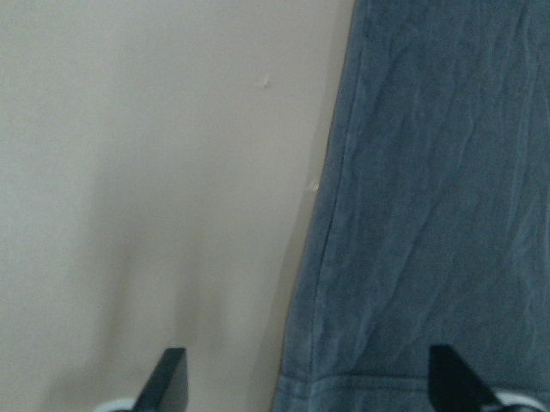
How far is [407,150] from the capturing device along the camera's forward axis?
231mm

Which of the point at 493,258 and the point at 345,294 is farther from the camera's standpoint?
the point at 493,258

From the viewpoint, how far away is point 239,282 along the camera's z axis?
0.588 ft

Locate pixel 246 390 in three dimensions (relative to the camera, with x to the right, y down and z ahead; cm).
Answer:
(-1.3, 7.9, 17.3)

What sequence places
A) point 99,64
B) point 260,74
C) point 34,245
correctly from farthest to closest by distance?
point 260,74, point 99,64, point 34,245

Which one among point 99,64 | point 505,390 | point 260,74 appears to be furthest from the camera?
point 505,390

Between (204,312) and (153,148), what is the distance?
0.238ft

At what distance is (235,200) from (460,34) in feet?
0.635

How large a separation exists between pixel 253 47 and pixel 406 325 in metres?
0.165

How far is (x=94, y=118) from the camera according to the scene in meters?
0.161

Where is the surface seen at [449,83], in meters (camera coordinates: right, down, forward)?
(0.109, -0.079, 0.252)

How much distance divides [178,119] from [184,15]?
0.167 ft

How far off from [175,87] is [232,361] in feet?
0.400

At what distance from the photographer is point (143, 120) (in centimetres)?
16.6

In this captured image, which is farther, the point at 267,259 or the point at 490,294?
the point at 490,294

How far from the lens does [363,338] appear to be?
0.199 m

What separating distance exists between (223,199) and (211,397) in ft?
0.274

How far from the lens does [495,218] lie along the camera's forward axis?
0.255 m

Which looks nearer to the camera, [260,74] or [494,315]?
[260,74]

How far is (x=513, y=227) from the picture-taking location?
258mm

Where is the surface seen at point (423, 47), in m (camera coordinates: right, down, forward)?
(0.091, -0.100, 0.247)

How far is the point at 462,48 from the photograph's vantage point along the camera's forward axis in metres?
0.260

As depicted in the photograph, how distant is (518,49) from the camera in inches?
10.80
